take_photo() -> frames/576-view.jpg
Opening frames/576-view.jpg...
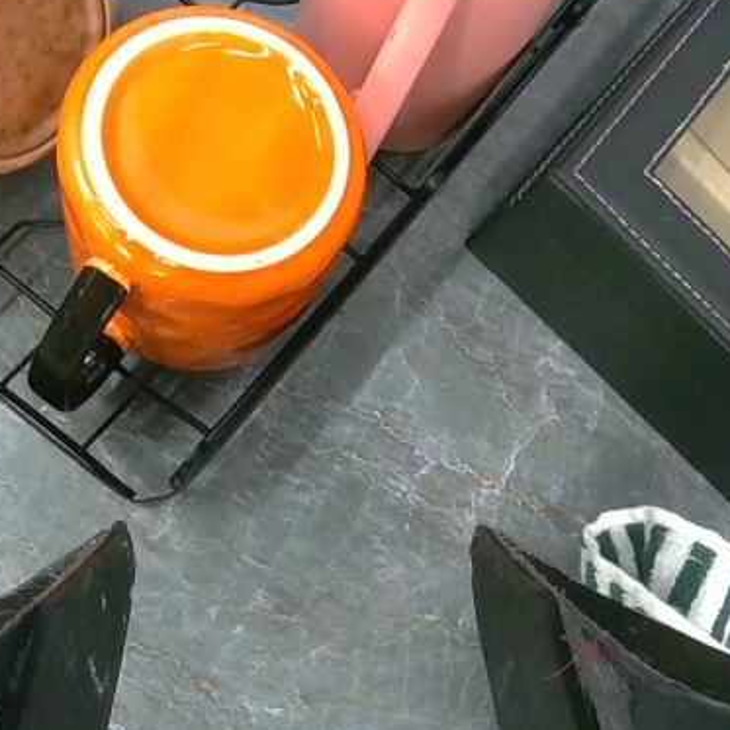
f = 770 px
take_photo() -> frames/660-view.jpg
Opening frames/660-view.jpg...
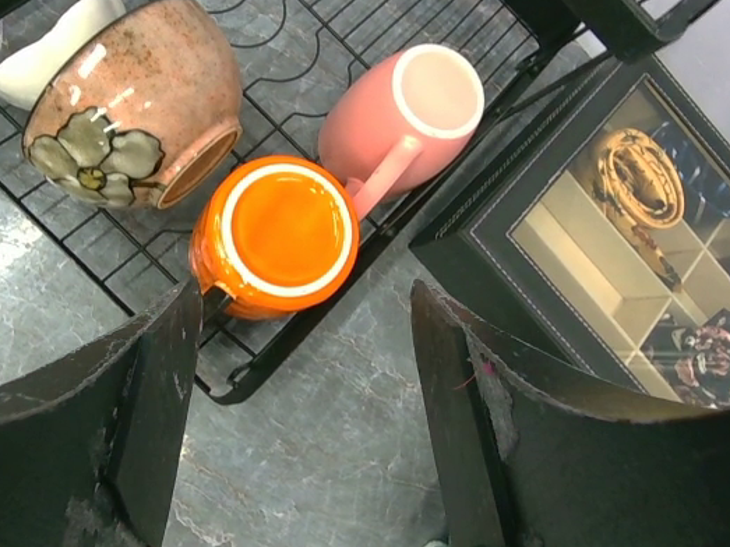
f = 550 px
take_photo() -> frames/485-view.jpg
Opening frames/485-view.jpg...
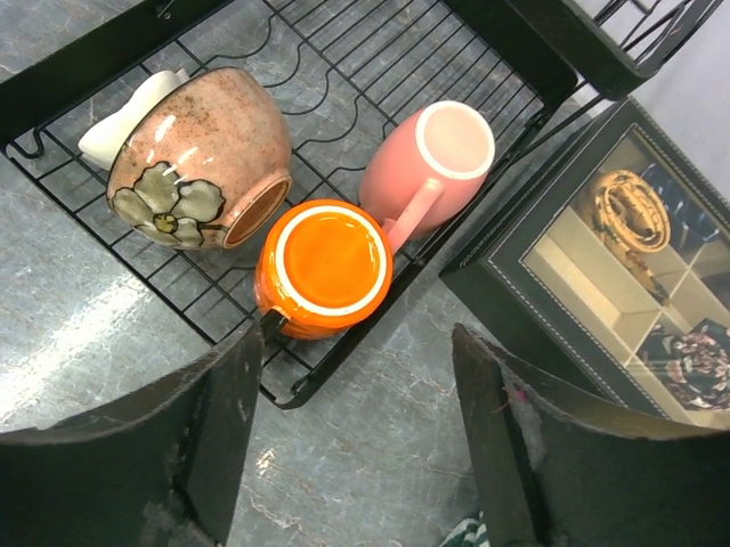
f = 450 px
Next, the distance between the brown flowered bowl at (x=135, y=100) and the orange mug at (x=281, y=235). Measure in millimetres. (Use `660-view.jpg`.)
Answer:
About 97 millimeters apart.
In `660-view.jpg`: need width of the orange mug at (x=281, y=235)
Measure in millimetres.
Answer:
80 millimeters wide.
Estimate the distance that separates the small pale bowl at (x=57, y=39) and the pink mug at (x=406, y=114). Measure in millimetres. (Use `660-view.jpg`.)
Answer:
It comes to 194 millimeters.
